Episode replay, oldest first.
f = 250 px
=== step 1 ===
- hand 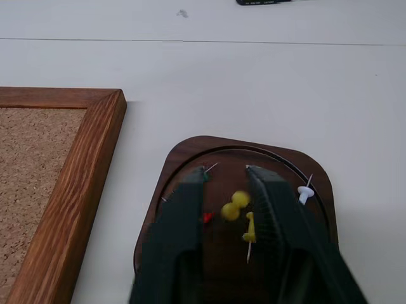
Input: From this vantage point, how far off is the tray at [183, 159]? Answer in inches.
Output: 5.8 in
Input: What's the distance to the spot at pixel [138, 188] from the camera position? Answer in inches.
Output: 5.8 in
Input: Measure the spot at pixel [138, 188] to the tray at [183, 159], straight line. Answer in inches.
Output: 1.2 in
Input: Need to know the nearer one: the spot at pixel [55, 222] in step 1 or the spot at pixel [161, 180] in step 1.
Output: the spot at pixel [55, 222] in step 1
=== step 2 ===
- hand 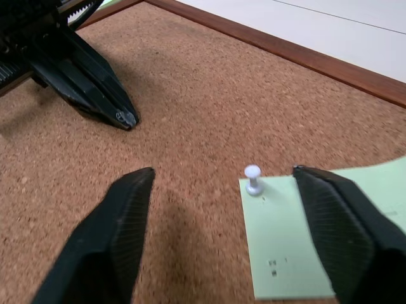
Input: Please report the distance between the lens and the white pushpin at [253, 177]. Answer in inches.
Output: 4.1 in
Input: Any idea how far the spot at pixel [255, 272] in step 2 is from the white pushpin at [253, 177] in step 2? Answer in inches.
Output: 1.4 in
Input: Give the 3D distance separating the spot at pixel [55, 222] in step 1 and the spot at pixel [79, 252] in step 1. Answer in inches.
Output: 0.7 in
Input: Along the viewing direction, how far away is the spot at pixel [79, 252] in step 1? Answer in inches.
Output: 4.6 in
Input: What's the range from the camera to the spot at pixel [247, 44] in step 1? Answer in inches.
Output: 9.4 in
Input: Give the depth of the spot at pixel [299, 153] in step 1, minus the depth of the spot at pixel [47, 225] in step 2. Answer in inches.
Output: 1.2 in
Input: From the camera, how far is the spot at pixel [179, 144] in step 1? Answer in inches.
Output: 6.1 in
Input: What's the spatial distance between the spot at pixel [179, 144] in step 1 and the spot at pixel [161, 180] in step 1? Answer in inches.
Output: 1.0 in
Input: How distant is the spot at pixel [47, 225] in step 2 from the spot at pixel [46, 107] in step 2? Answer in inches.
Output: 3.8 in
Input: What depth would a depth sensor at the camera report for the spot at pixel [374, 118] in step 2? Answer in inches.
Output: 5.2 in
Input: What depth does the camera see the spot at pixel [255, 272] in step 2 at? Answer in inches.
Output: 3.6 in
